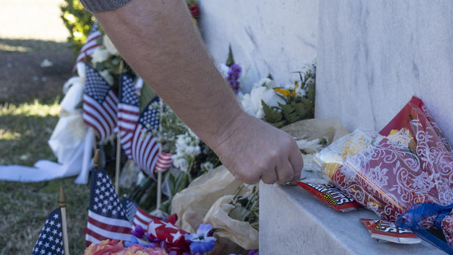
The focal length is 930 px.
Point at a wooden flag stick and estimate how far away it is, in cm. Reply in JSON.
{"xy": [118, 136], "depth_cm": 180.6}
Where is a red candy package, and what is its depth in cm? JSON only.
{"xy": [330, 196], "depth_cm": 100.0}
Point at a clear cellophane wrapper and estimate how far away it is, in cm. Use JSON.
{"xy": [396, 165], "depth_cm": 100.7}
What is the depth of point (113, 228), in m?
1.19
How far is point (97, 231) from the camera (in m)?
1.18
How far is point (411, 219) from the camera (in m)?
0.92
